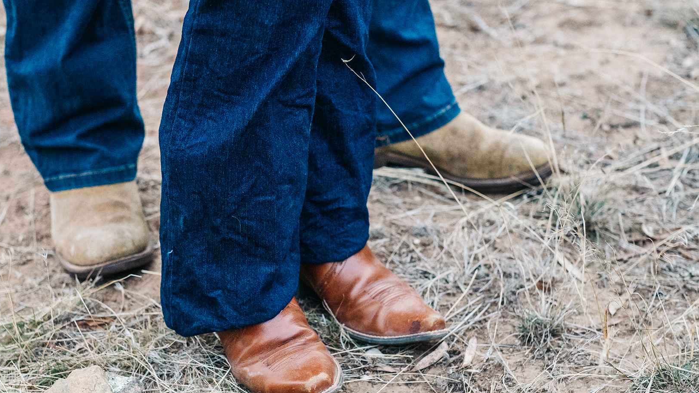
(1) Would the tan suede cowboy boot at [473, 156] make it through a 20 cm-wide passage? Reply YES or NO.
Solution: YES.
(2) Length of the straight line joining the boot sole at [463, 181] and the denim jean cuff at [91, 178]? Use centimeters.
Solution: 62 cm.
